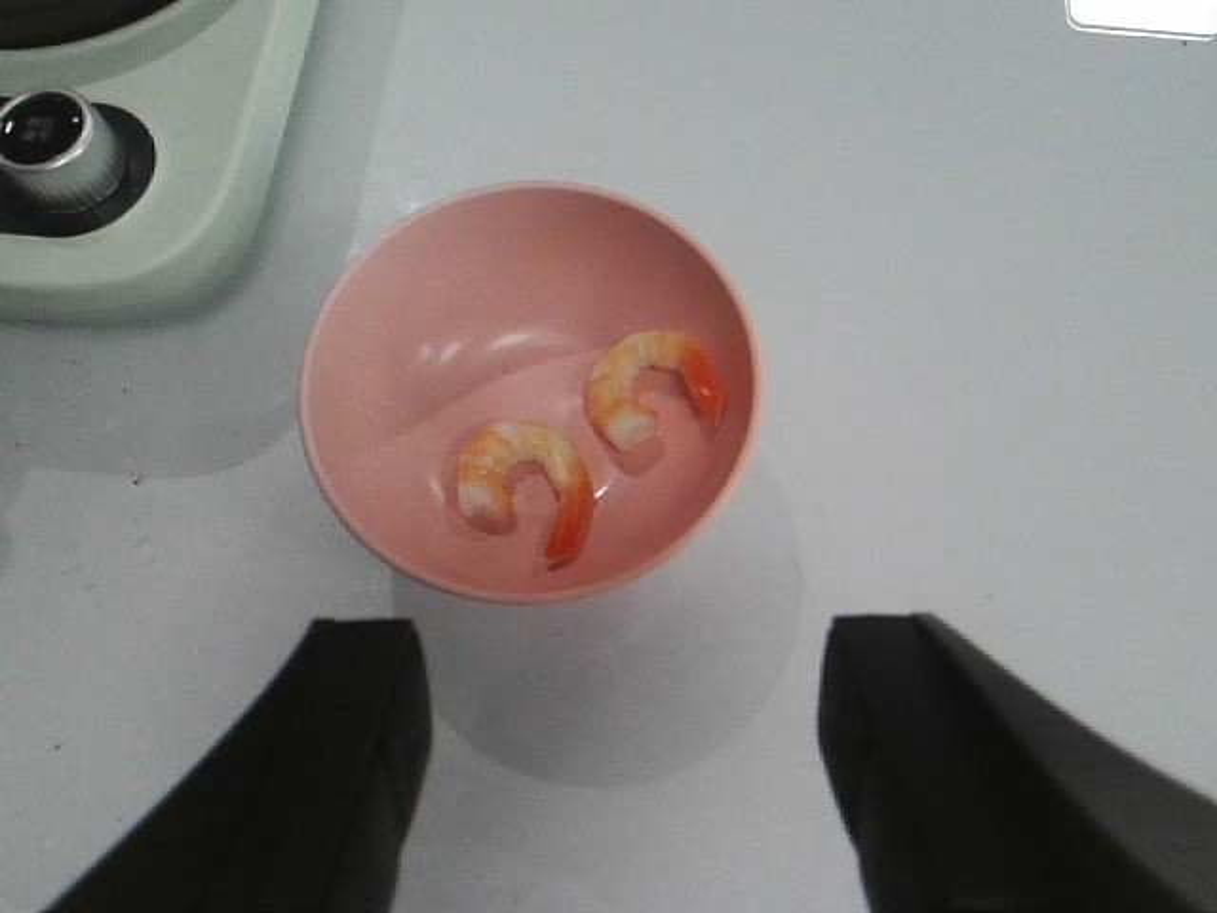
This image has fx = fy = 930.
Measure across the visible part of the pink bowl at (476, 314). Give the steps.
True span: about 13.4 cm
Edge pixels: (301, 392), (759, 392)
Apparent span = 759 - 301 = 458 px
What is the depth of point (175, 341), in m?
0.346
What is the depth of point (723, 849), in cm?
28.1
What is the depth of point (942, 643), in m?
0.101
